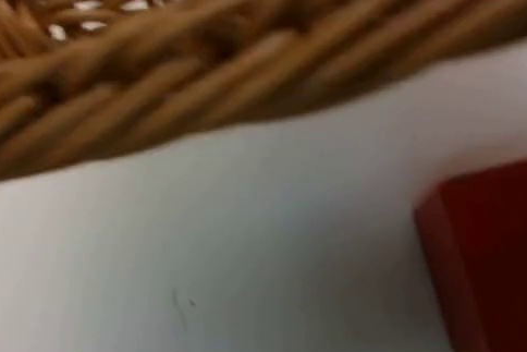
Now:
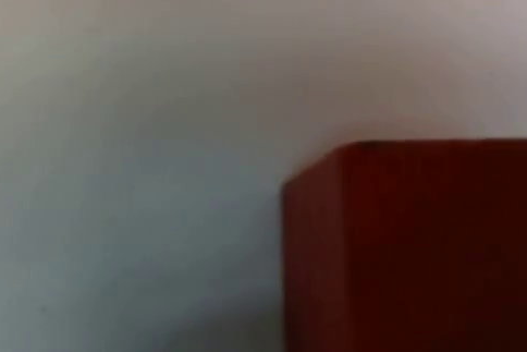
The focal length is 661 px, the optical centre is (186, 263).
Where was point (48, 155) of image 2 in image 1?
[244, 227]
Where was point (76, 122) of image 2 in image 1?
[258, 201]
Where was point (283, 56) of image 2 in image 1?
[396, 118]
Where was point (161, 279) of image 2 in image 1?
[339, 295]
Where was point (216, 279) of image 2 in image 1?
[379, 288]
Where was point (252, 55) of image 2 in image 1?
[372, 123]
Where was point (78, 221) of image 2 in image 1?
[273, 267]
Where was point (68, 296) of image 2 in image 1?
[277, 319]
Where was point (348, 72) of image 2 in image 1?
[449, 116]
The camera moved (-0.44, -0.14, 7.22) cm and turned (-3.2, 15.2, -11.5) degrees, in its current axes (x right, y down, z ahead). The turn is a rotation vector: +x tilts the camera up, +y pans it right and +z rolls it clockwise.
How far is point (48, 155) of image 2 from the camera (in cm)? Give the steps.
In image 1: (244, 227)
Lens distortion: small
Corrected for the turn = (244, 227) rotated by (3.2, -15.2, 11.5) degrees = (78, 184)
Shift in x = 78 - 48 = 30 px
Pixels from centre = 78 - 186 = -108 px
Depth = (focal length × move right - pixels from centre × move ahead) / shift = (661 × (-0.44) - (-108) × 7.22) / 30 = (-290.84 - (-779.76)) / 30 = 488.92 / 30 = 16.3 cm
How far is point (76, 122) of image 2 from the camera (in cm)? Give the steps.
In image 1: (258, 201)
Lens distortion: small
Corrected for the turn = (258, 201) rotated by (3.2, -15.2, 11.5) degrees = (97, 161)
Shift in y = 161 - 122 = 39 px
Pixels from centre = 161 - 263 = -102 px
Depth = (focal length × move down - pixels from centre × move ahead) / shift = (661 × (-0.14) - (-102) × 7.22) / 39 = (-92.54 - (-736.44)) / 39 = 643.9 / 39 = 16.5 cm
